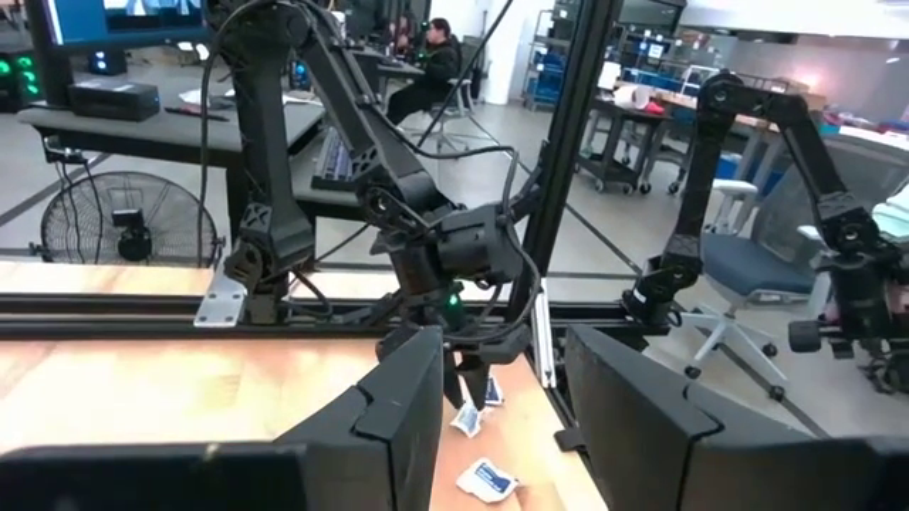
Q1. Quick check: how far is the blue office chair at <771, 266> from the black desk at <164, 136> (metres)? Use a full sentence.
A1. Going straight from the blue office chair at <771, 266> to the black desk at <164, 136> covers 2.268 m.

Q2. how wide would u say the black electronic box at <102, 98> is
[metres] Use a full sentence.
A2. The black electronic box at <102, 98> has a width of 0.075 m.

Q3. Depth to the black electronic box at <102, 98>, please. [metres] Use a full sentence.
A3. Relative to the camera, the black electronic box at <102, 98> sits at a depth of 0.838 m.

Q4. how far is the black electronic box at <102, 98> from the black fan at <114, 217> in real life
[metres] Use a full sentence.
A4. Going straight from the black fan at <114, 217> to the black electronic box at <102, 98> covers 0.963 m.

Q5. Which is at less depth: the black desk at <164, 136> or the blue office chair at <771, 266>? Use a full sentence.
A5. In this photo, of the black desk at <164, 136> and the blue office chair at <771, 266>, the one closer to the camera is the black desk.

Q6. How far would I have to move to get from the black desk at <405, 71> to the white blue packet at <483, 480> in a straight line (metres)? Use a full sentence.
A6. Taking depth into account, the black desk at <405, 71> and the white blue packet at <483, 480> are 3.380 m apart.

